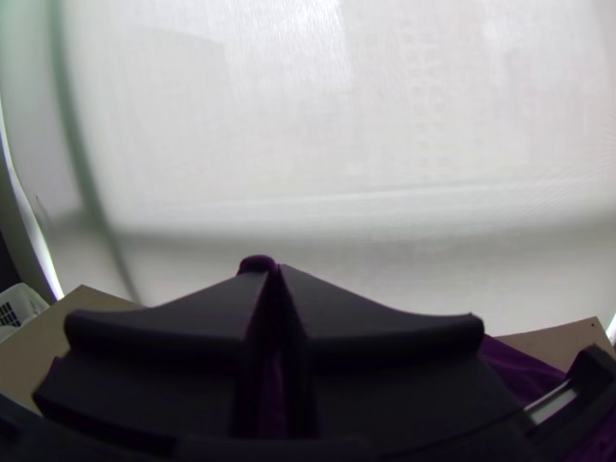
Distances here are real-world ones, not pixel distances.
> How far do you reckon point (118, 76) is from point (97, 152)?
~0.191 m
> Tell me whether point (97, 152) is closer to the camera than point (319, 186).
no
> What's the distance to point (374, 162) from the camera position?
~0.405 m
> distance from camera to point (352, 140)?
~0.399 m
